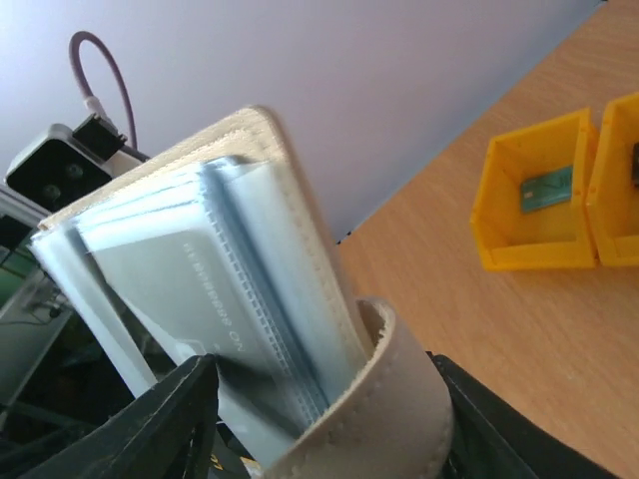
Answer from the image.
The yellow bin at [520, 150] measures 121 millimetres across.
